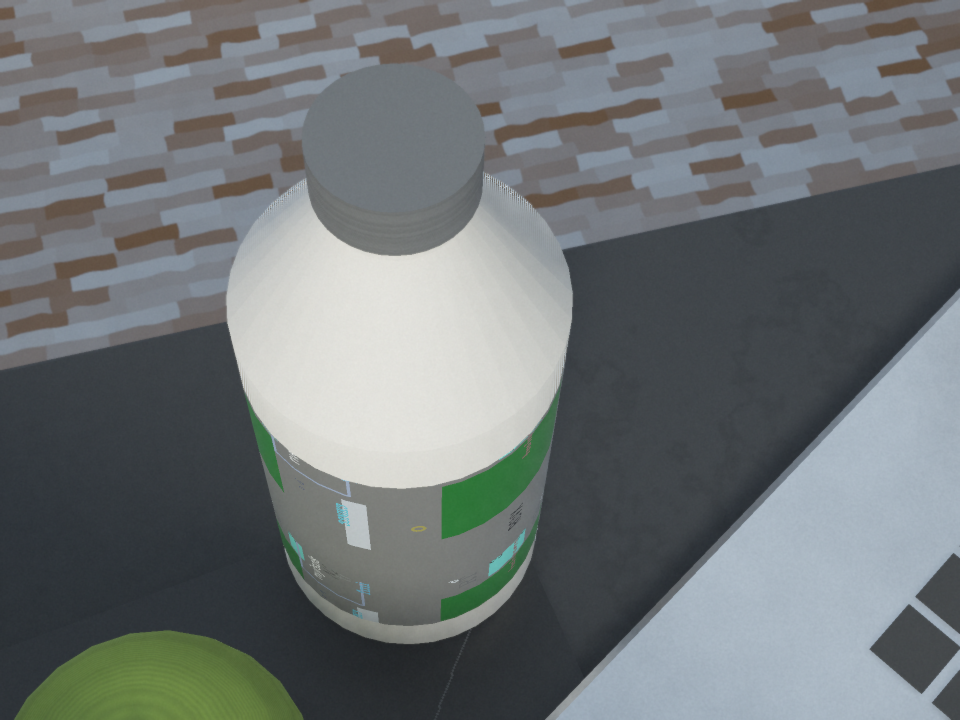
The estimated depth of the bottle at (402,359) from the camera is 26cm.
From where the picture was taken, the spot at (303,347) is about 27cm away.
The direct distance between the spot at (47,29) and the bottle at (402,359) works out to 112cm.
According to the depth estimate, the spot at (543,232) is 29cm from the camera.
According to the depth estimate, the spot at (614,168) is 123cm from the camera.
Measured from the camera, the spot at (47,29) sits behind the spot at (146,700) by 98cm.
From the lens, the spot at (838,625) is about 37cm away.
